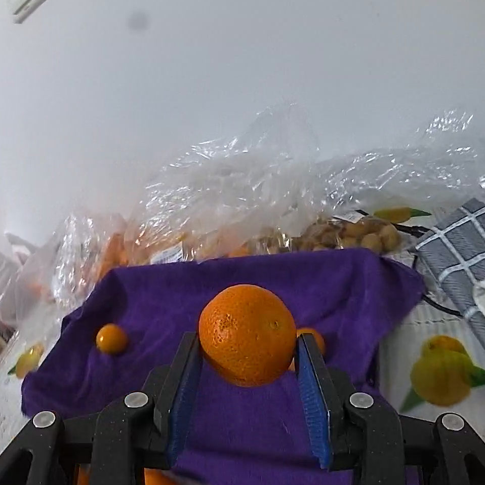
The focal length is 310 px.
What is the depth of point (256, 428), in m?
0.203
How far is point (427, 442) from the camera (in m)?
0.061
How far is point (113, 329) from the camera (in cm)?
30.3
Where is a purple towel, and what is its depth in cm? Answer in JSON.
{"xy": [246, 443], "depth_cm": 19.4}
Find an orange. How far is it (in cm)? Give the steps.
Pixel: (246, 329)
Opposite edges: (215, 296), (281, 374)
Size in pixels = sqrt((281 - 215)^2 + (374 - 296)^2) = 102 px
True size ≈ 3.8 cm
Depth = focal length * true size / size in pixels = 310 * 3.8 / 102 = 11.5 cm
